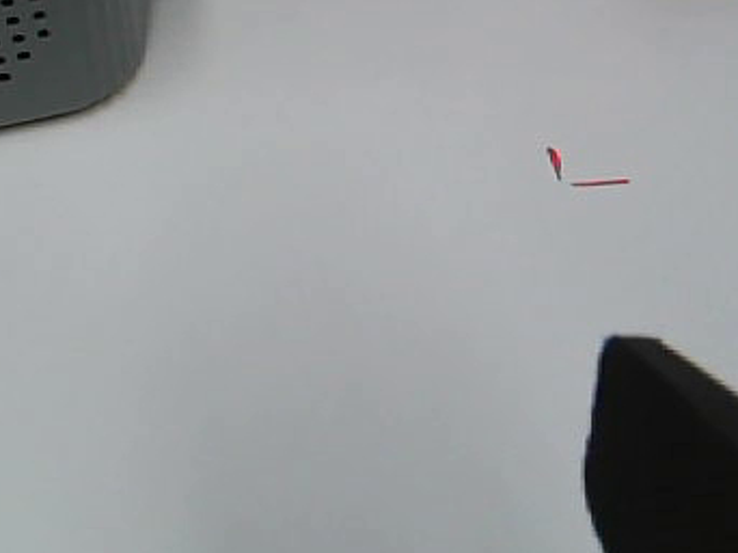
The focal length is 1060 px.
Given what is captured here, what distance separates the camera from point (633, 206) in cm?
45.7

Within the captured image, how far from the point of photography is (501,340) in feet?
1.378

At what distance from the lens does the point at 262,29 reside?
508 mm

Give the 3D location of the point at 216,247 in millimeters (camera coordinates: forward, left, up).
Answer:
(437, 63, 12)

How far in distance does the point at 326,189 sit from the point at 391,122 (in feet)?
0.157

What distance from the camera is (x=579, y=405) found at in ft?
1.335

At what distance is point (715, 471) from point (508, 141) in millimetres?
384

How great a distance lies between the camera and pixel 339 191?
45.5 cm

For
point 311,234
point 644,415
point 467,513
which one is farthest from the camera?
point 311,234

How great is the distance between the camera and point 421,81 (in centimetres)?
49.2

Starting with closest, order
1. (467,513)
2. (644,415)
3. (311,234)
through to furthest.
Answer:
1. (644,415)
2. (467,513)
3. (311,234)

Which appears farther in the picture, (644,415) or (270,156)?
(270,156)

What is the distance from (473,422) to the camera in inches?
15.77

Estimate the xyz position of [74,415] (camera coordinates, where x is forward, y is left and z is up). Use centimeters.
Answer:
(39.5, 10.8, -5.1)

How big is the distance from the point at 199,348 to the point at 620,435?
30.8 centimetres

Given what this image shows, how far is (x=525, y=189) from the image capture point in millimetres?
460

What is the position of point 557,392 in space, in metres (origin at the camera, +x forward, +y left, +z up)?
(0.409, -0.069, -0.041)

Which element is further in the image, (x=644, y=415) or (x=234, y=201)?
(x=234, y=201)

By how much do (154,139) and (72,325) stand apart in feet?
0.320

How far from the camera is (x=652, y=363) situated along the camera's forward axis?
0.114m

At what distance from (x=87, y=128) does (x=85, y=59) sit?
0.037 meters

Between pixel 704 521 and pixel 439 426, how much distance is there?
299mm

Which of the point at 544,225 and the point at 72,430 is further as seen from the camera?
the point at 544,225
